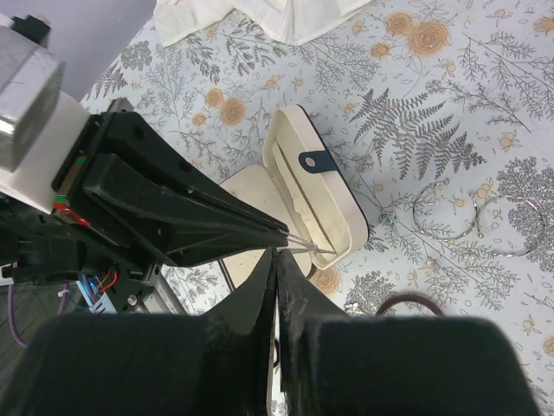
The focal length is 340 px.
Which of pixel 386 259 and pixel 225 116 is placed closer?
pixel 386 259

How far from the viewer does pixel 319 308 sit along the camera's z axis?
3.27 inches

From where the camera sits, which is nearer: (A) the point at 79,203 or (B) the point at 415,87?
(A) the point at 79,203

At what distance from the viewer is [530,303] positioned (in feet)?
1.109

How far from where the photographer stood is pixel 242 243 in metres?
0.227

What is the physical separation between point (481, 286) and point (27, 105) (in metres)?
0.400

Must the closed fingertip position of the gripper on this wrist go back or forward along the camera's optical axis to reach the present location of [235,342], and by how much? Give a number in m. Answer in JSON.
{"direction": "back", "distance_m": 0.108}

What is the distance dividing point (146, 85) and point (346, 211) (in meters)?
0.419

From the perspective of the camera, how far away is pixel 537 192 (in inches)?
13.63

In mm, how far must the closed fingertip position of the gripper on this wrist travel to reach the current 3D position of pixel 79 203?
98

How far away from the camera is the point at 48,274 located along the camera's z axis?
39.6 cm

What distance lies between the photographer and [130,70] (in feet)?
1.825

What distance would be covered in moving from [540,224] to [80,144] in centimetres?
40.9

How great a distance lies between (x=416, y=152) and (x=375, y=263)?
5.43 inches

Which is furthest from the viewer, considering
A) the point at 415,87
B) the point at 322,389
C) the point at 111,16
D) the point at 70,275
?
the point at 111,16

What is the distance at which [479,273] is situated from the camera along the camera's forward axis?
35.6 centimetres

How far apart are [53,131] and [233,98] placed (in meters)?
0.346

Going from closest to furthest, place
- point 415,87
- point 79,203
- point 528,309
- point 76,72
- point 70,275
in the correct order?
point 79,203
point 528,309
point 415,87
point 70,275
point 76,72

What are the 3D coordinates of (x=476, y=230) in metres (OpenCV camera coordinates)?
(0.211, 0.020, 0.362)

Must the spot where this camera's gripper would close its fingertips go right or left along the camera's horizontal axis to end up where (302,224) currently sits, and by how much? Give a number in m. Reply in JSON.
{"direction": "right", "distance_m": 0.027}

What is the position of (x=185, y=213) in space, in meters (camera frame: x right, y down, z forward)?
(-0.054, 0.001, 0.193)

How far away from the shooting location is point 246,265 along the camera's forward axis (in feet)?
1.351

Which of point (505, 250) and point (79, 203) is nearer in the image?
point (79, 203)

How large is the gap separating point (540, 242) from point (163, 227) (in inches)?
14.26

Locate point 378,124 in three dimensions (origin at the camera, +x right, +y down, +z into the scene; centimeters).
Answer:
(11.9, -10.6, 40.9)

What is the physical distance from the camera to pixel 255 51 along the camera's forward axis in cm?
47.9

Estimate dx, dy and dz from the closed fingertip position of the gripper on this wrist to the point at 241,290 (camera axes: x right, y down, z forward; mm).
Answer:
(-10, 4, -54)
